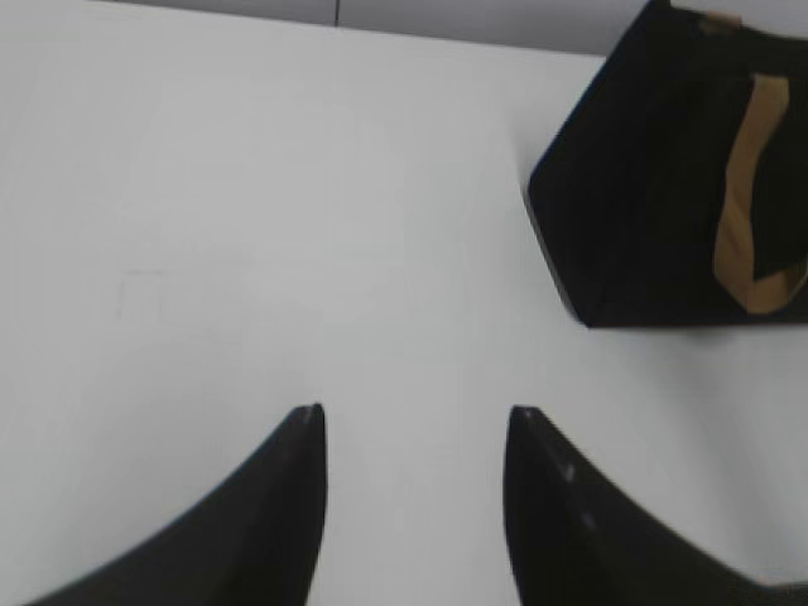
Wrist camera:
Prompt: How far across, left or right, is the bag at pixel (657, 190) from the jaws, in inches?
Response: 5.2 in right.

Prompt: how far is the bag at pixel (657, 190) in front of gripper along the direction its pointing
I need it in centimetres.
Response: 23.8 cm.

